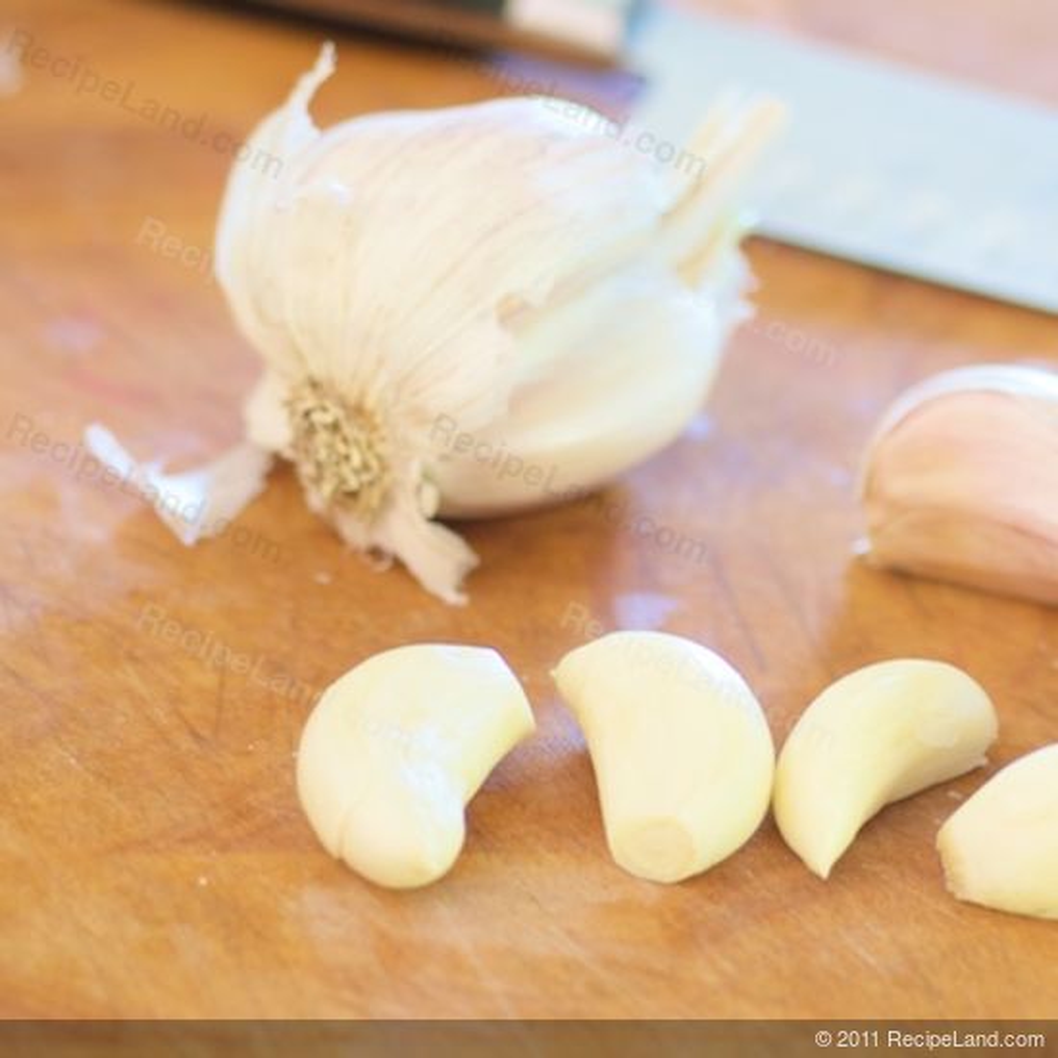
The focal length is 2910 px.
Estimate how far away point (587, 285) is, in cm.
32.9
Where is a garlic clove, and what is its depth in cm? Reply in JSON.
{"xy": [587, 401], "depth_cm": 33.4}
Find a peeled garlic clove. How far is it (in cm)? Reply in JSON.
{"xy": [670, 751], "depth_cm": 28.7}
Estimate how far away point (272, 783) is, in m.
0.297
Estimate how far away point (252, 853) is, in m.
0.288
